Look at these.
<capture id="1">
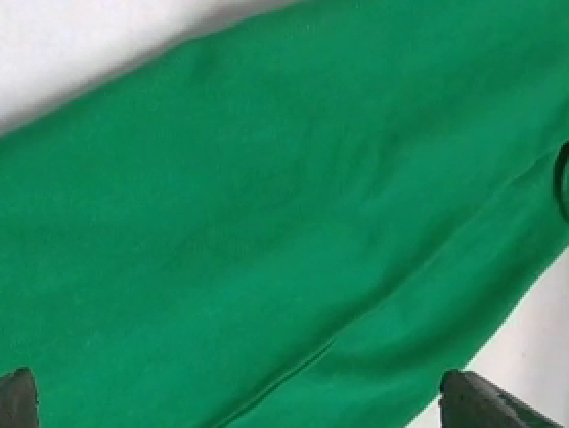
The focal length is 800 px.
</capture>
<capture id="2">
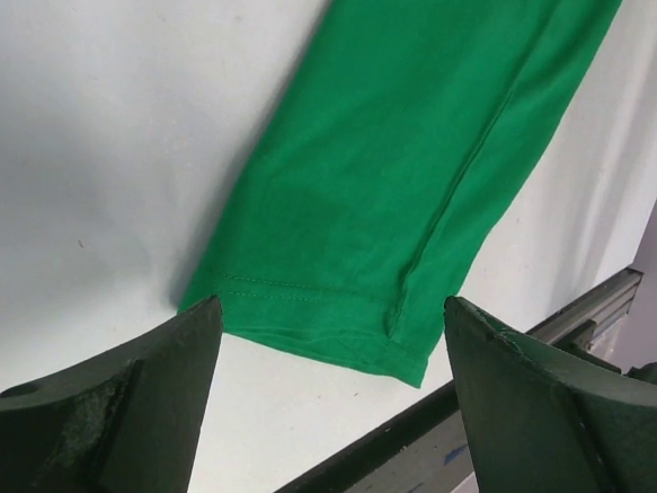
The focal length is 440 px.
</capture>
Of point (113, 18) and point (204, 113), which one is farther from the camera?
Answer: The farther one is point (204, 113).
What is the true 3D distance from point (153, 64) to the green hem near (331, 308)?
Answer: ~0.136 metres
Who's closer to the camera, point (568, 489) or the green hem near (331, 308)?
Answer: Point (568, 489) is the nearer one.
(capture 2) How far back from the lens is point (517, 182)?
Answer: About 0.305 metres.
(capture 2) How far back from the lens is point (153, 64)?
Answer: Looks like 0.140 metres.
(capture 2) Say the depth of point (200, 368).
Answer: That's 0.127 metres.
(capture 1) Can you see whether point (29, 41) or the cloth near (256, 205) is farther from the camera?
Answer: The cloth near (256, 205) is further.
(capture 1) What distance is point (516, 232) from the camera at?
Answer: It's roughly 0.407 metres from the lens.
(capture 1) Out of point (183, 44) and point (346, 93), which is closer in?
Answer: Point (183, 44), I think.
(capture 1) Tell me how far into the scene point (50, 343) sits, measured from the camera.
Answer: About 0.220 metres.
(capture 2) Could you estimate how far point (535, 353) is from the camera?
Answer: Approximately 0.093 metres.
